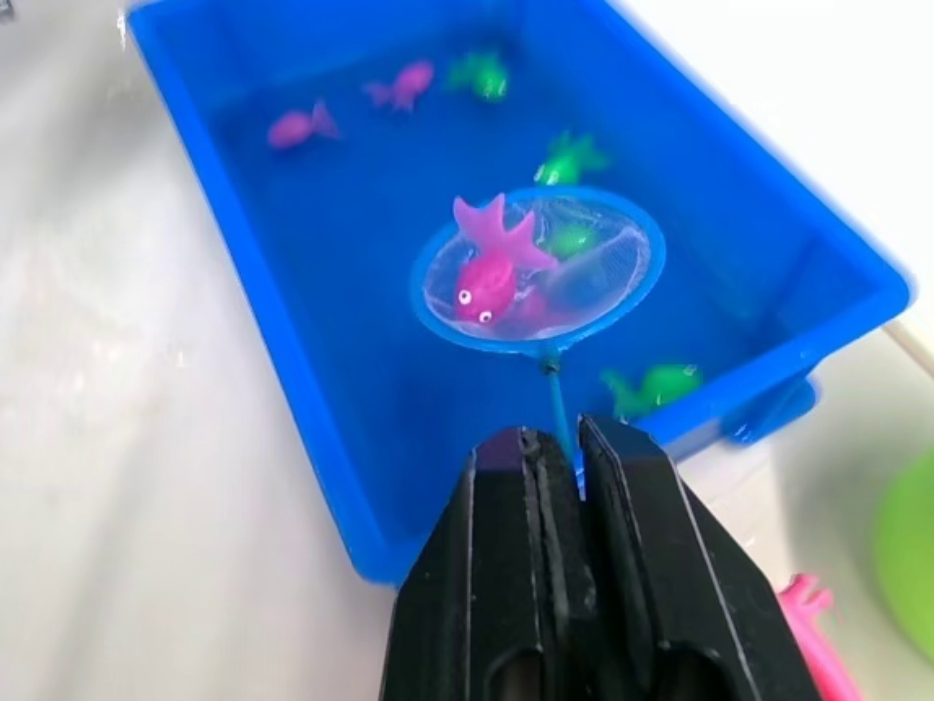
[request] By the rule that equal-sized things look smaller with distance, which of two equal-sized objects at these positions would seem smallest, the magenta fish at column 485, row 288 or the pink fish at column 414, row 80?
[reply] the pink fish
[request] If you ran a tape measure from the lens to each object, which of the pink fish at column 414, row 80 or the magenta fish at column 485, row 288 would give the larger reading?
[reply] the pink fish
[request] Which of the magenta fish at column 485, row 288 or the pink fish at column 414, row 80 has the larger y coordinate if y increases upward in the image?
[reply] the pink fish
